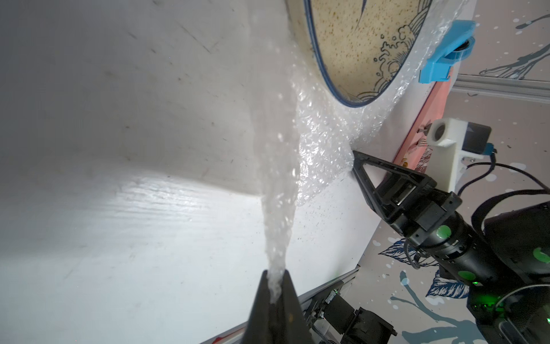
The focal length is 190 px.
The picture puts the surface at column 202, row 323 at a depth of eighteen centimetres.
Seen from the camera, the surface at column 500, row 75 lies at a depth of sixty-three centimetres.
In terms of distance to the camera, between the fish plate near column 357, row 44 and the surface at column 491, row 73 the larger belongs to the surface at column 491, row 73.
Measured from the camera, the surface at column 187, row 175 is eleven centimetres away.
The z-distance from the camera to the surface at column 159, row 71 is nine centimetres.
The surface at column 92, row 76 lies at roughly seven centimetres from the camera.
In this image, the depth of the surface at column 176, row 149 is roughly ten centimetres.
